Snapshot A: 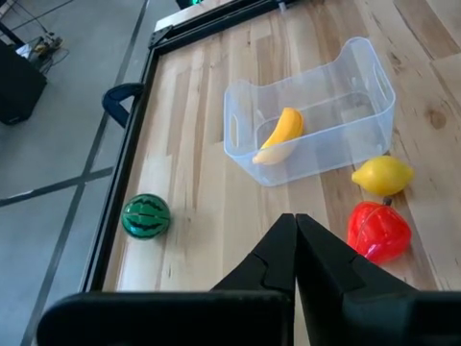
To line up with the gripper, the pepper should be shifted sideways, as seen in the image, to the left.
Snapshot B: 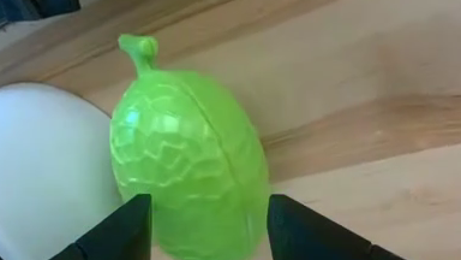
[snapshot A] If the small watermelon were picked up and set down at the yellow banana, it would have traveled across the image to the right.
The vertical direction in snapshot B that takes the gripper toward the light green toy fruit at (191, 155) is up.
